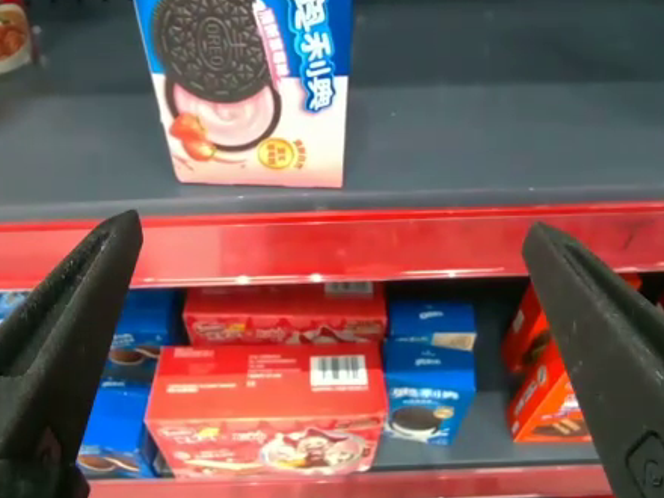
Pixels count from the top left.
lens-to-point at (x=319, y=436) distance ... 18.8 inches.
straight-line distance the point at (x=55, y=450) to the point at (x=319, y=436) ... 16.9 inches.
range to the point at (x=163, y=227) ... 9.5 inches.
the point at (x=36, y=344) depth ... 3.2 inches.
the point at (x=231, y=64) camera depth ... 8.3 inches.
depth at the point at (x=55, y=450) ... 3.0 inches.
